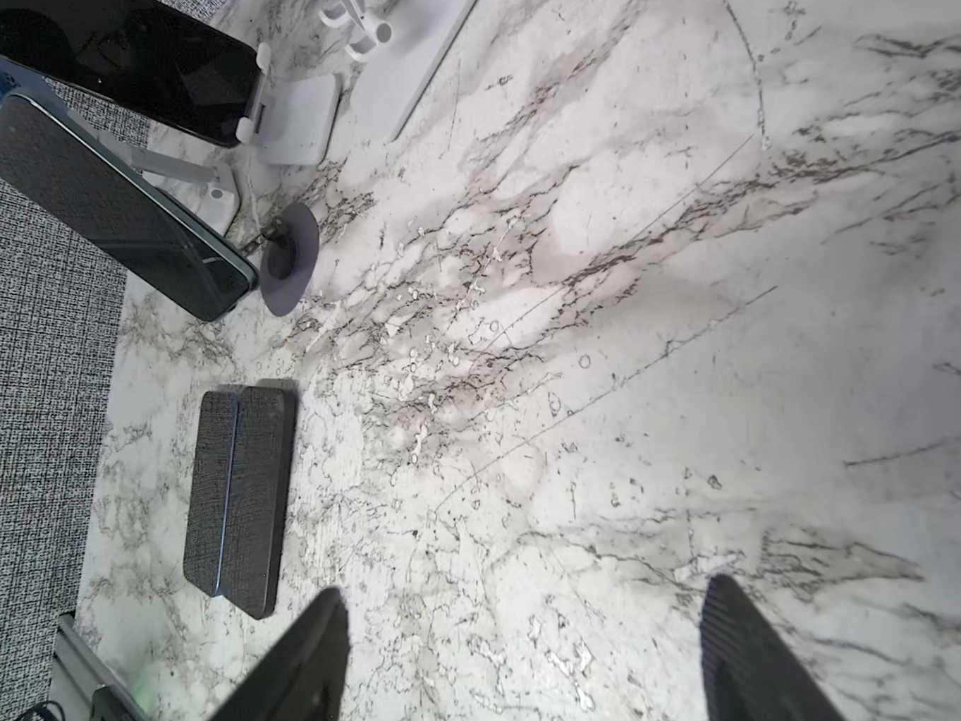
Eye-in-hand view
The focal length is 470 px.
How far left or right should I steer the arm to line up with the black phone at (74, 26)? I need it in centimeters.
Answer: left 26.9
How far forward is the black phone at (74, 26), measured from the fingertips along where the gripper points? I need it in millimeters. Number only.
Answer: 303
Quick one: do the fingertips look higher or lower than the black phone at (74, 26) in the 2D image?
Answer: lower
